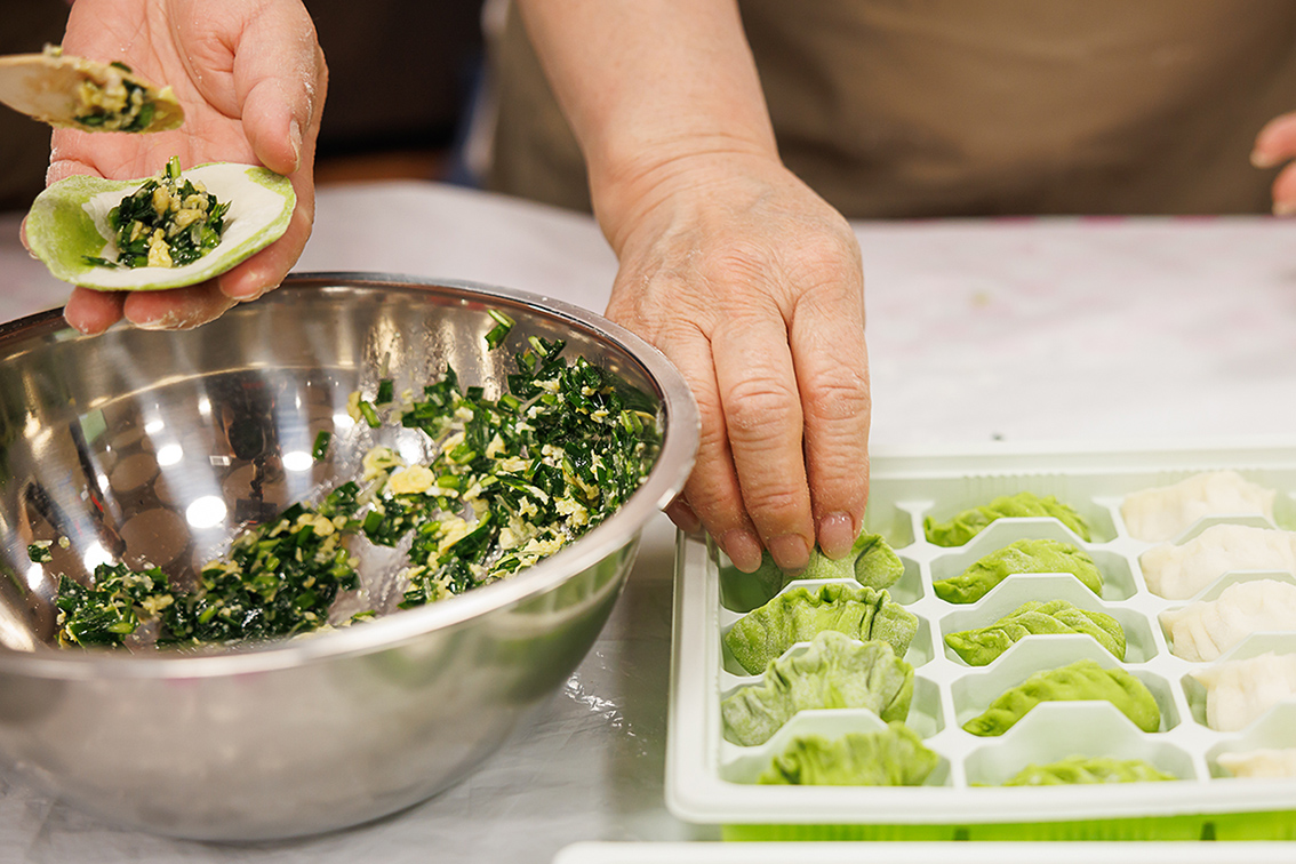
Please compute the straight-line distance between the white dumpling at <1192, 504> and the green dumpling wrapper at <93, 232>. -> 43.3 centimetres
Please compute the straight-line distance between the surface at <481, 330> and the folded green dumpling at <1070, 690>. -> 26.4 centimetres
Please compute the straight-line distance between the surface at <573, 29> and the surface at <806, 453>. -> 26.8 centimetres
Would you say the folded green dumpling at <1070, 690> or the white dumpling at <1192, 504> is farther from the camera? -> the white dumpling
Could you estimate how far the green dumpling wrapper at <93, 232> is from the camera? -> 61.0 centimetres
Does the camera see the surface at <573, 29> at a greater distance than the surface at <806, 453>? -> yes
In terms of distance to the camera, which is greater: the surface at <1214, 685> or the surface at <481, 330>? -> the surface at <481, 330>
